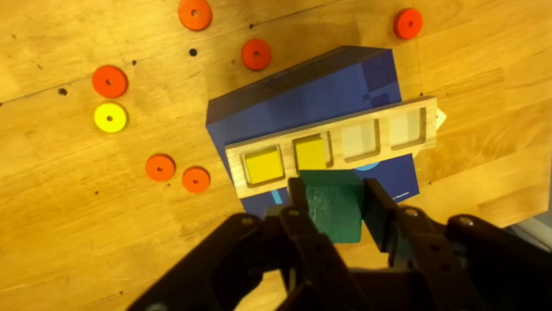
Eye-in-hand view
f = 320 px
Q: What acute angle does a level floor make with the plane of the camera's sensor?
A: 23°
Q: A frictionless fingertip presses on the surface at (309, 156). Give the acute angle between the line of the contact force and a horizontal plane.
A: 88°
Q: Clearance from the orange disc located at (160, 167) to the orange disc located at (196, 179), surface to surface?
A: 1.2 cm
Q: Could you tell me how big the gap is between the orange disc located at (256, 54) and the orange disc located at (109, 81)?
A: 13.8 cm
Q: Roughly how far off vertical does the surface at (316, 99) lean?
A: 90°
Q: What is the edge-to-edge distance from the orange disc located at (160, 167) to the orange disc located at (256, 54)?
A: 15.5 cm
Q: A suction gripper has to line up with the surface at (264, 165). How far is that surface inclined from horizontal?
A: 2°
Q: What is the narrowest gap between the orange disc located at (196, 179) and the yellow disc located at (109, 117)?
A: 9.4 cm
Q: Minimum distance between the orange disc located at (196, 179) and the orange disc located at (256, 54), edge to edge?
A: 14.6 cm
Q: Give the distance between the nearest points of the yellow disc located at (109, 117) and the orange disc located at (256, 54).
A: 15.4 cm
